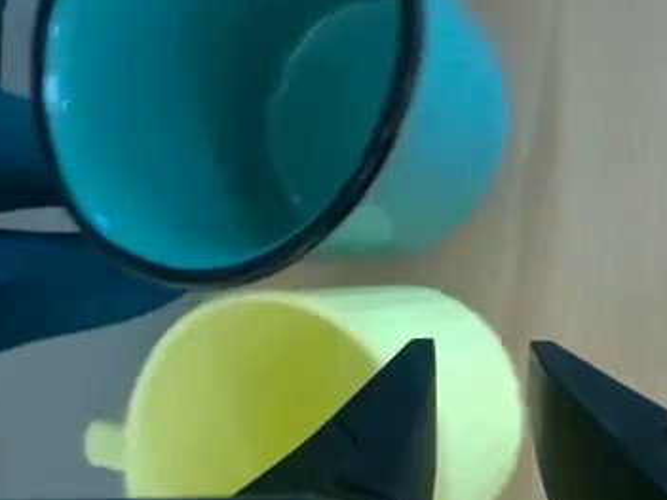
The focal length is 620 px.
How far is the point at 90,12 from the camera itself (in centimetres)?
18.1

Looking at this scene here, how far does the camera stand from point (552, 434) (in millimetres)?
88

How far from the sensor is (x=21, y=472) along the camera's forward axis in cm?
191.5

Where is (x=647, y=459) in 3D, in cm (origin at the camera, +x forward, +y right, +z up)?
(6.1, 3.4, -2.3)

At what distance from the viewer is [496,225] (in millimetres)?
217

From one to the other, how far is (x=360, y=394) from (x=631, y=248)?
0.152 metres

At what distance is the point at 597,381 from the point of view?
8.2 centimetres

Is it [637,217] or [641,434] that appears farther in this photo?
[637,217]

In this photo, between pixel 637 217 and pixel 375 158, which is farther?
pixel 637 217

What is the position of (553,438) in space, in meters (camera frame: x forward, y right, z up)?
(0.088, 0.033, -0.028)

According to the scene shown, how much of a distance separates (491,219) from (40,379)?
1.901m

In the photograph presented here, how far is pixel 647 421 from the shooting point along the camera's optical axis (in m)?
0.069

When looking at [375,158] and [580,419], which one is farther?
[375,158]

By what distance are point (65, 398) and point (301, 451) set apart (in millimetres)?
1934

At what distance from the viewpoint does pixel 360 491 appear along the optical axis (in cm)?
5.7

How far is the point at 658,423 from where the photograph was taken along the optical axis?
0.224 feet

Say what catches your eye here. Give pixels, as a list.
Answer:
- teal mug (270, 111)
- yellow mug (289, 403)
